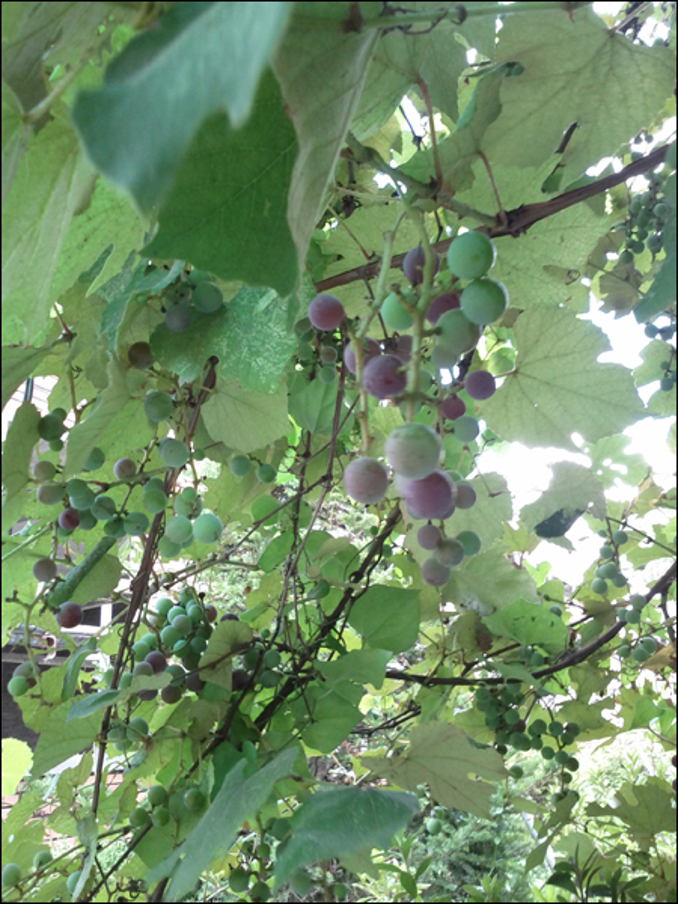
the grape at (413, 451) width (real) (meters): 0.018
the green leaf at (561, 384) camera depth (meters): 0.479
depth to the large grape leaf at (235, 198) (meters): 0.305
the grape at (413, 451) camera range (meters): 0.288
